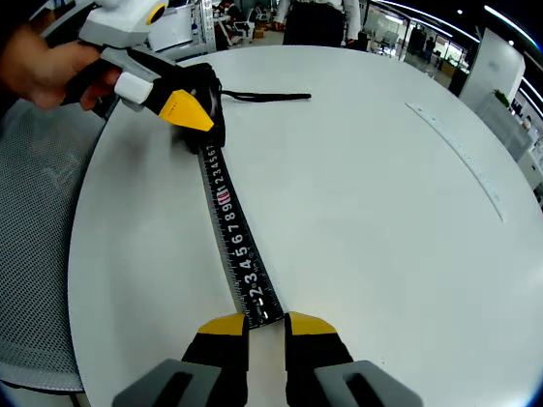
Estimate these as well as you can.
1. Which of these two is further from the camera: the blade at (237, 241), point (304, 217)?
point (304, 217)
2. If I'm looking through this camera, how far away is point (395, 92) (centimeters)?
34.5 centimeters
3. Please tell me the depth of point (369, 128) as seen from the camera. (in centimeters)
24.2 centimeters
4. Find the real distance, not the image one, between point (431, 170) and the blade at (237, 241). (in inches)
9.9 inches
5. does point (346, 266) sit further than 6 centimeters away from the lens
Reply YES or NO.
YES
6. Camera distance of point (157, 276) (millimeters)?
131 millimeters
